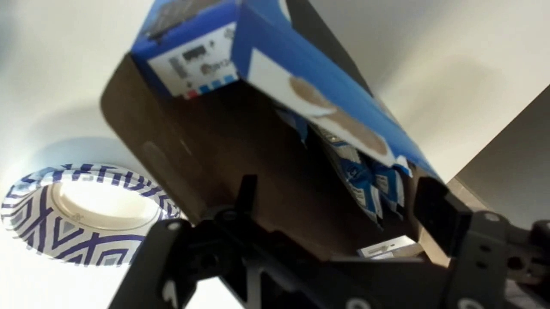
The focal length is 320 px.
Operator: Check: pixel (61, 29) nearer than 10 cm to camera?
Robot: no
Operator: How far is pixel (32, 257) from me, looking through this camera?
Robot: 38.0 cm
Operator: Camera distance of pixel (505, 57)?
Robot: 29.6 cm
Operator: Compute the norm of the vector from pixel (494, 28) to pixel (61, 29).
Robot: 34.3 cm
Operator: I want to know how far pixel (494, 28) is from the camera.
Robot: 27.4 cm
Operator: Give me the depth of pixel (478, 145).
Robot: 37.6 cm
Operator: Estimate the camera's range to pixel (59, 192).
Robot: 31.1 cm
